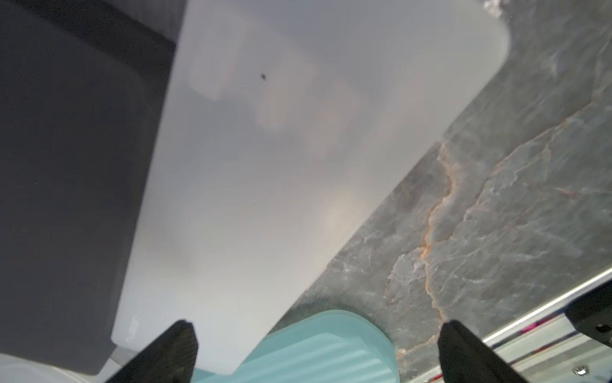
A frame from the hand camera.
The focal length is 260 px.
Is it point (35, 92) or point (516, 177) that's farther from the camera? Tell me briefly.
Point (516, 177), I'd say.
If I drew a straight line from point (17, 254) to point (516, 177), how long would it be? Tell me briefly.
Straight line: 7.8 inches.
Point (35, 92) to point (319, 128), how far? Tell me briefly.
3.4 inches
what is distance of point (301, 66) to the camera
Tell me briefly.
Looks like 3.4 inches.
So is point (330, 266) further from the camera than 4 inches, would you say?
Yep.
